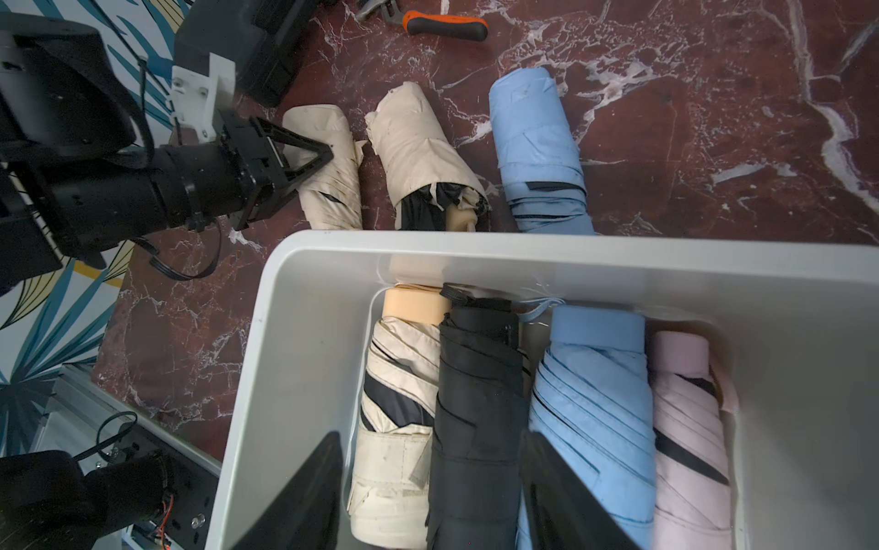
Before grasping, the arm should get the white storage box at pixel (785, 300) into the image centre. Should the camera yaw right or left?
right
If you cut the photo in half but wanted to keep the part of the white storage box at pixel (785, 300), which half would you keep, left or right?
right
